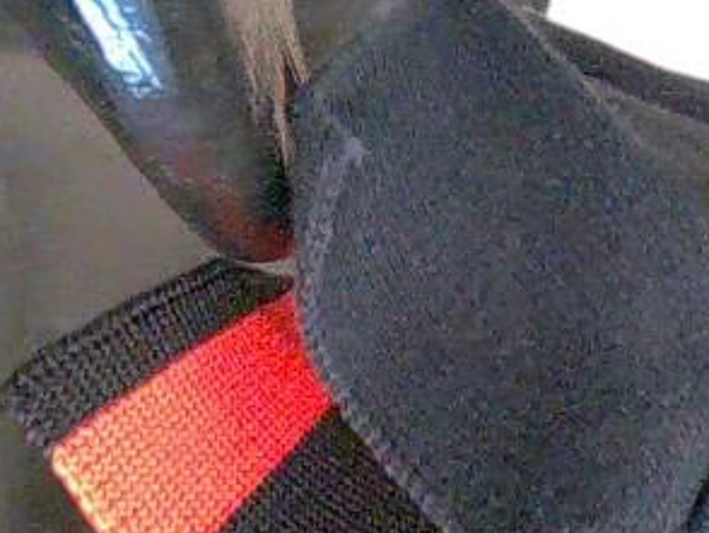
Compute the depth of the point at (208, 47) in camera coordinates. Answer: 6.9 cm
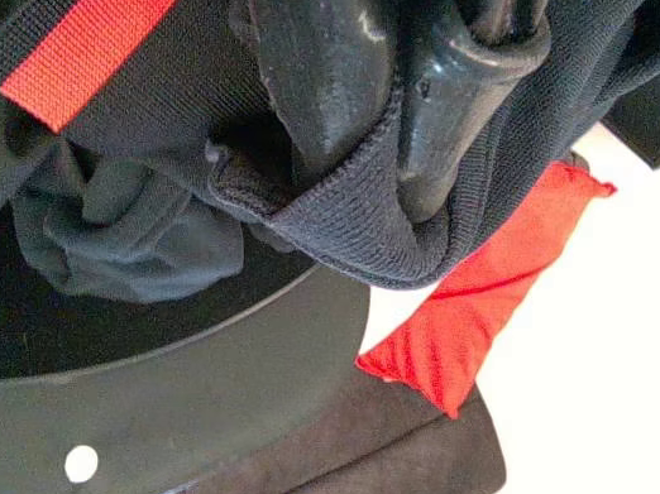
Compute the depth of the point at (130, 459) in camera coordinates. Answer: 31.2 cm
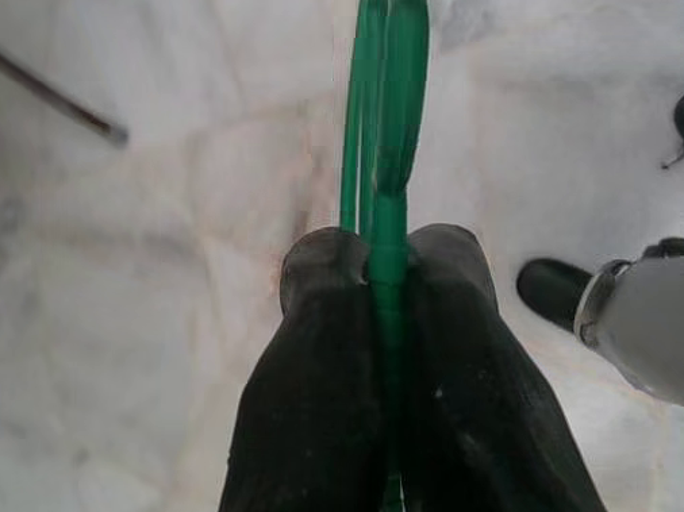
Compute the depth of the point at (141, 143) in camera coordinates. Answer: 77.9 cm
